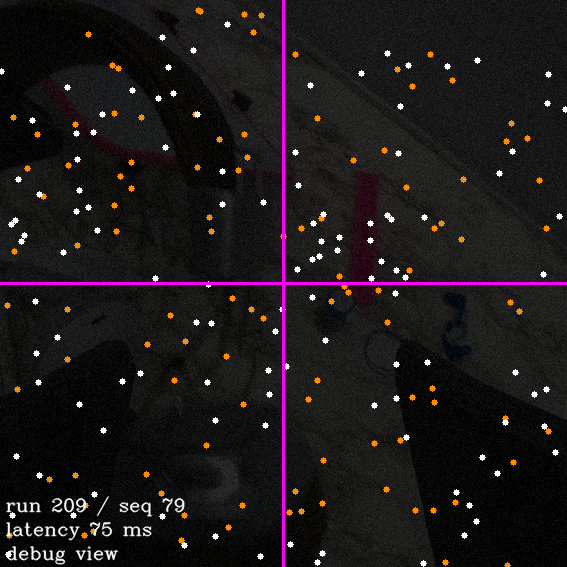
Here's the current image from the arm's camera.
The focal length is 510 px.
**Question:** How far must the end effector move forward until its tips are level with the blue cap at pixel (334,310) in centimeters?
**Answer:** 21.0 cm

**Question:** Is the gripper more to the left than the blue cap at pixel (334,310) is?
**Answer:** Yes

